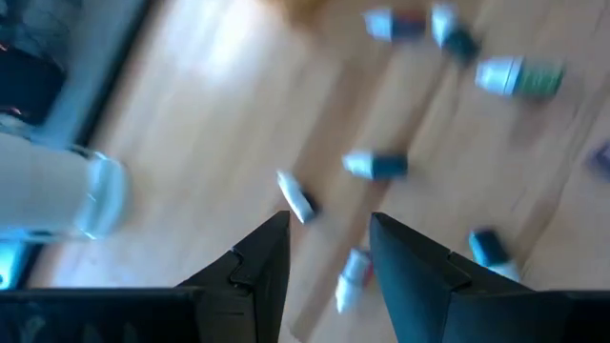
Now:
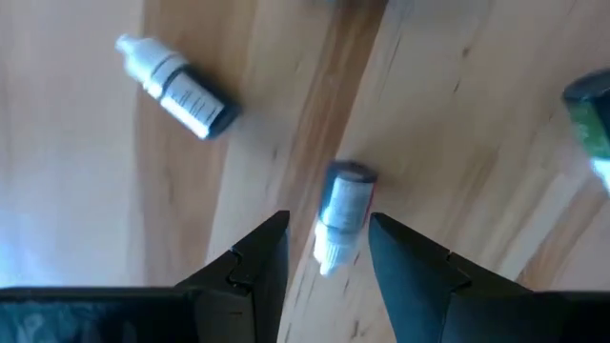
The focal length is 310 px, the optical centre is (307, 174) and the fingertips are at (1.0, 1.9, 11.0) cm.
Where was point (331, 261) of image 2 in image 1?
[344, 299]
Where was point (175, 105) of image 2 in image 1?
[294, 205]
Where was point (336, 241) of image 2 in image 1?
[349, 287]
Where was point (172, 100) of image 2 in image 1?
[293, 203]
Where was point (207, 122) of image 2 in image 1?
[304, 216]
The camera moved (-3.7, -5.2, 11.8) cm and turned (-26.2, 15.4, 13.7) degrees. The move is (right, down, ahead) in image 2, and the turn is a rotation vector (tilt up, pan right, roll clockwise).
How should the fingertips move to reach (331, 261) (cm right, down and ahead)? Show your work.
Match in image 1: (344, 299)
Lens distortion: small
With the camera's turn undone = (344, 299) rotated by (26.2, -15.4, -13.7) degrees = (270, 150)
Disparity in y = 150 - 261 = -111 px
Pixels from centre = 150 - 174 = -24 px
Depth = (focal length * move down - pixels from centre * move ahead) / disparity = (310 * (-5.2) - (-24) * 11.8) / (-111) = (-1612 - (-283.2)) / (-111) = -1328.8 / (-111) = 12.0 cm
Right of the camera = (x - centre x) * depth / focal length = (331 - 307) * 12.0 / 310 = 0.9 cm
Down from the camera = (y - centre y) * depth / focal length = (261 - 174) * 12.0 / 310 = 3.4 cm
Offset = (right, down, depth) - fingertips = (0.9, 3.4, 12.0) - (1.0, 1.9, 11.0) = (-0.1, 1.5, 1.0) cm
If I closed now, would that point be between the fingertips? maybe
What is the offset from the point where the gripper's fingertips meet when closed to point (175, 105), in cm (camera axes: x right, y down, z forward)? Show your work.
Match in image 1: (294, 205)
Lens distortion: small, but the shift is too small to rely on once the turn is undone
Depth ≈ 11.0 cm
Right of the camera = (x - centre x) * depth / focal length = (175 - 307) * 11.0 / 310 = -4.7 cm
Down from the camera = (y - centre y) * depth / focal length = (105 - 174) * 11.0 / 310 = -2.4 cm
Offset = (right, down, depth) - fingertips = (-4.7, -2.4, 11.0) - (1.0, 1.9, 11.0) = (-5.7, -4.3, 0.0) cm
If I closed now, would that point be between the fingertips? no
